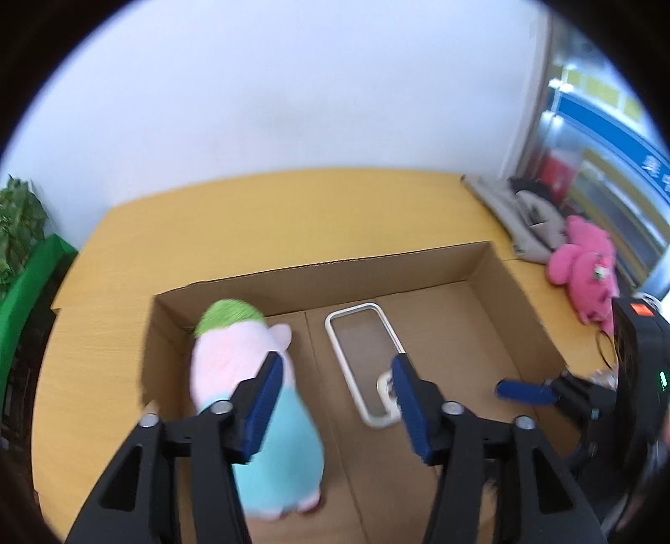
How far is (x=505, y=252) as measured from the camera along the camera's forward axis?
44.6 cm

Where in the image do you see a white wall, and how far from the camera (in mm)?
(292, 104), 489 mm

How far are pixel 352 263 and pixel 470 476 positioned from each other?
25.4 centimetres

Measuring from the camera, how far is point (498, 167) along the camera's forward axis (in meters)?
0.687

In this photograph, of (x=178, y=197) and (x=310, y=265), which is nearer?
(x=310, y=265)

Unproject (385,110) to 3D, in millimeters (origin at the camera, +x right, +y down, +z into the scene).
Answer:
(125, -454, 530)

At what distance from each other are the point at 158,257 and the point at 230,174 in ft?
1.063

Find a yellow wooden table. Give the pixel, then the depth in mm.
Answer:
(272, 218), 468 mm

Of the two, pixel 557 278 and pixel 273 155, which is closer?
pixel 557 278

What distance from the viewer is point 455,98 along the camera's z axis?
1.648ft

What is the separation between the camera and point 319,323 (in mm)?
314

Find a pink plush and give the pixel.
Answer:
(586, 268)

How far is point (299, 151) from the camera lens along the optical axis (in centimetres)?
59.0

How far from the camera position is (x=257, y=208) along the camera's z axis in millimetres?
490

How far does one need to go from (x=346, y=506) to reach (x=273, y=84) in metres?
0.742

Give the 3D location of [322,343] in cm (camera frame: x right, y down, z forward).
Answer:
(-1.6, 6.4, 29.8)

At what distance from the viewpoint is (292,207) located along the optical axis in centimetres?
49.4

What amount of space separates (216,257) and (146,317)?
0.504 feet

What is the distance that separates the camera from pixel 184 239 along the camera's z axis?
423 mm
